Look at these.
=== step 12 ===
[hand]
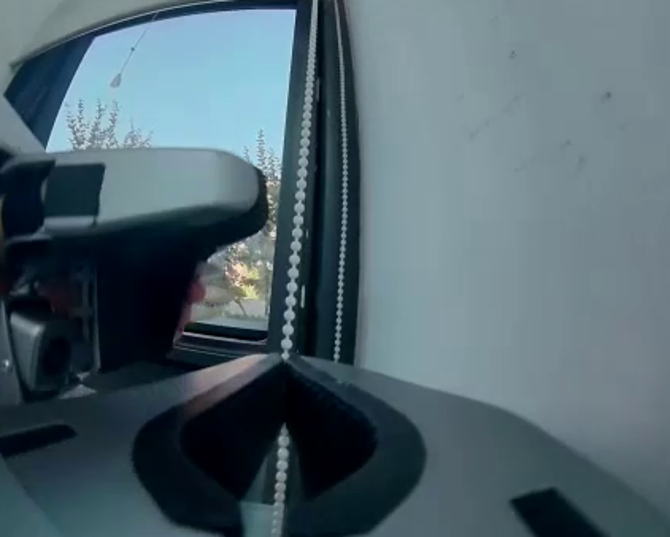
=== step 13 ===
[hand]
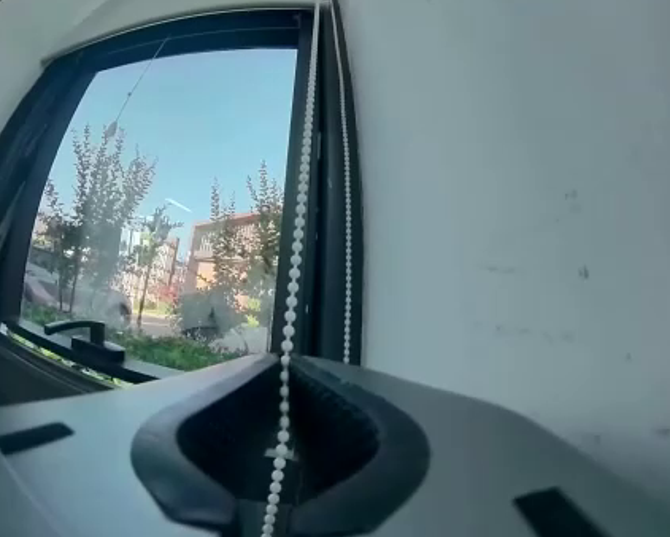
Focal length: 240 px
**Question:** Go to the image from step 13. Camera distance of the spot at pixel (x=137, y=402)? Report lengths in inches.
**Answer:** 1.9 inches.

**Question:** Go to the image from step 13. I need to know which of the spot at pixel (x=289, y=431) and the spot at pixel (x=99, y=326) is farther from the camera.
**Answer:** the spot at pixel (x=99, y=326)

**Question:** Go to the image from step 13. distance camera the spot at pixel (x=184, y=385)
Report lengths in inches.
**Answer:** About 2.6 inches from the camera.

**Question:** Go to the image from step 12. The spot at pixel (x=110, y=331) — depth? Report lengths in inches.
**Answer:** Roughly 3.2 inches.

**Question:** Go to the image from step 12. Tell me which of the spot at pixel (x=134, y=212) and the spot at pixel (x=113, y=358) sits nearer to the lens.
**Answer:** The spot at pixel (x=134, y=212).

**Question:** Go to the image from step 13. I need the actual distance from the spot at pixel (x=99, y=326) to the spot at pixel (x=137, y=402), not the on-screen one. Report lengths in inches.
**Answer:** Roughly 16.0 inches in a straight line.

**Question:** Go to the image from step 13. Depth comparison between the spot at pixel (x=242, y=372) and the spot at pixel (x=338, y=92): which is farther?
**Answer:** Probably the spot at pixel (x=338, y=92).

